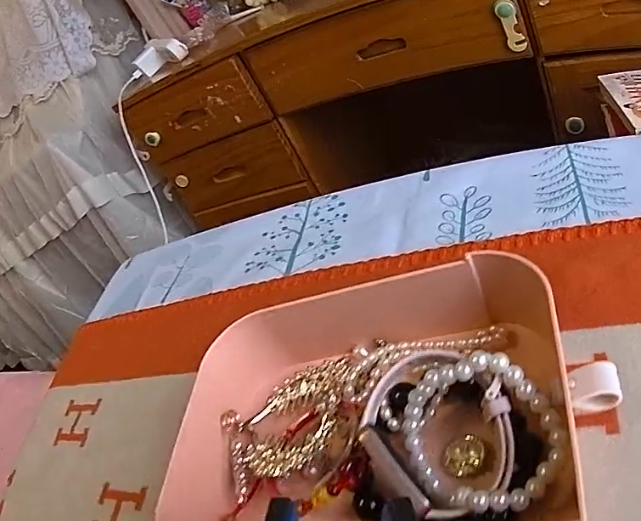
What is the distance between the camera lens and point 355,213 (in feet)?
1.314

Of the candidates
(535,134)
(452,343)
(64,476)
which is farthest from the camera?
(535,134)

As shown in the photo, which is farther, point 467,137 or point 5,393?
point 467,137

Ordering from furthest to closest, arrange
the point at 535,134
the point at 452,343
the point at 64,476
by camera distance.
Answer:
the point at 535,134 → the point at 64,476 → the point at 452,343

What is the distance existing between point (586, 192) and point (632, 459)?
7.41 inches

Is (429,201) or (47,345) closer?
(429,201)

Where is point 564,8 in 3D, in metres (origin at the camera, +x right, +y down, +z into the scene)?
(0.363, -0.415, 0.681)

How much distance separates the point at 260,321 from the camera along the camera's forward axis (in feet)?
0.913

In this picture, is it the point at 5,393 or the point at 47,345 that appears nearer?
the point at 5,393

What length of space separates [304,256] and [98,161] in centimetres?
95.9

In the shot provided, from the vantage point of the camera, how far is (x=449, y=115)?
1210 millimetres

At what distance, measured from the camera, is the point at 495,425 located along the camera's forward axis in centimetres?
18.5

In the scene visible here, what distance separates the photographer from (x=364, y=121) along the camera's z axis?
1.251 metres

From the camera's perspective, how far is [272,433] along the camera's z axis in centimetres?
25.9

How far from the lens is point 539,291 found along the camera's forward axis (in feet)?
0.680

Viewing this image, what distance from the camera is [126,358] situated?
39.6 cm

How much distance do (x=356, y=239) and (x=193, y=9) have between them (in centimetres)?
115.7

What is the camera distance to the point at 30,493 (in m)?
0.330

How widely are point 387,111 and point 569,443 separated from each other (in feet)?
3.876

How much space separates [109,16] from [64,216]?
1.717ft

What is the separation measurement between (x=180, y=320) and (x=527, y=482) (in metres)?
0.299

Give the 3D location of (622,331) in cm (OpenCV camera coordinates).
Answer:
(14.5, 2.8, 21.8)

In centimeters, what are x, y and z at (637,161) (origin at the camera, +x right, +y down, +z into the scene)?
(21.4, -7.9, 30.7)
